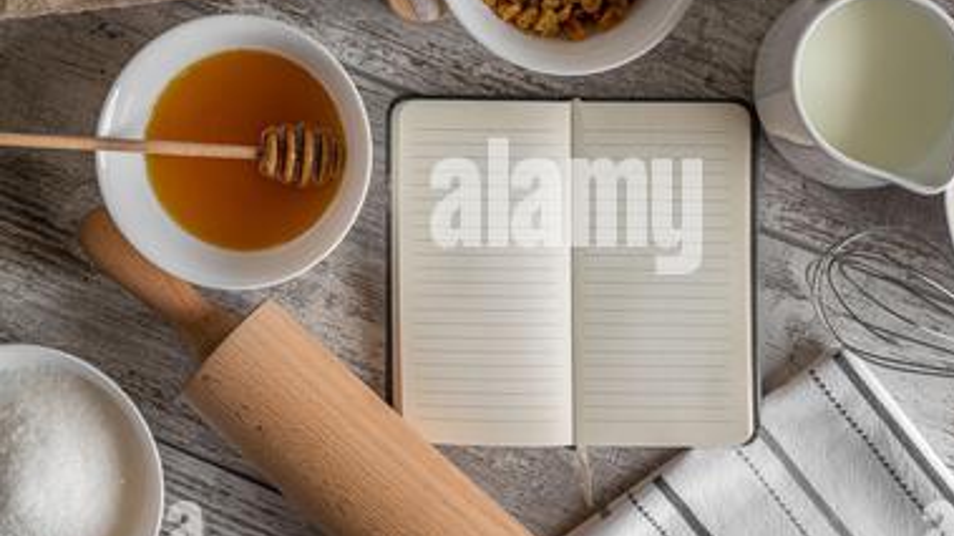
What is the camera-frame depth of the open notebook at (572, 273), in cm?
80.4
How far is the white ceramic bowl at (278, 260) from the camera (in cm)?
73.5
